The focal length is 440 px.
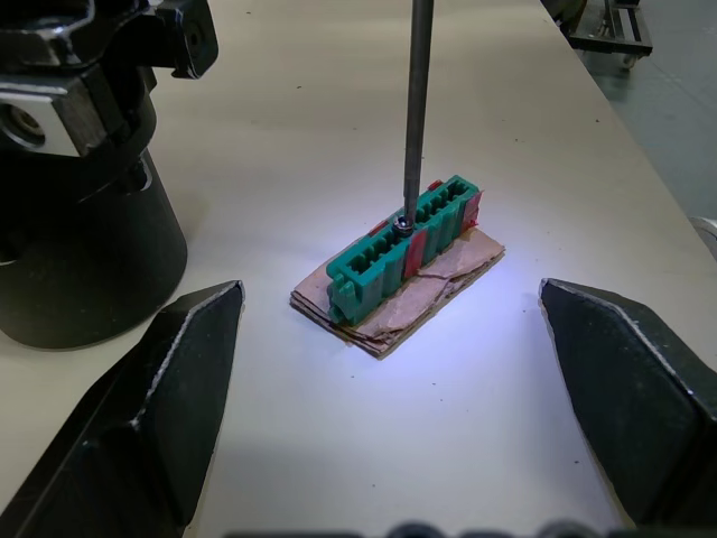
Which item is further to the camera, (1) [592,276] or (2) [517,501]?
(1) [592,276]

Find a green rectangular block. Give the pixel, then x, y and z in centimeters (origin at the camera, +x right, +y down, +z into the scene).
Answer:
[411, 241], at (1.2, -0.6, 10.1)

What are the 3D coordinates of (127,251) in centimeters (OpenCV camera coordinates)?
(-4.9, -0.3, 9.3)

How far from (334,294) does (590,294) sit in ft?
0.17

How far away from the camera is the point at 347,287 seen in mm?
93

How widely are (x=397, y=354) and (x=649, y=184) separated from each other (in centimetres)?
10.0

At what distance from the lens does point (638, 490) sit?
68mm

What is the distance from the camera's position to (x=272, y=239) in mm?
121

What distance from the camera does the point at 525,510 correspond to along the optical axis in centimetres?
7.5

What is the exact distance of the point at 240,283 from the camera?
107mm

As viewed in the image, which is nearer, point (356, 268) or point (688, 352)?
point (688, 352)

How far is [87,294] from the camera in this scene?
0.09 m

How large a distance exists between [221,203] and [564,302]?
96 mm

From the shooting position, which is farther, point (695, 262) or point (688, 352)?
point (695, 262)

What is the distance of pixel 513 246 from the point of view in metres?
0.12

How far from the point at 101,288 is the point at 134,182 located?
0.03 meters

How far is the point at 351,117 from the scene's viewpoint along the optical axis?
0.534ft

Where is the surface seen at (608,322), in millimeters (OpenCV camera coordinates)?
(44, 10, 76)
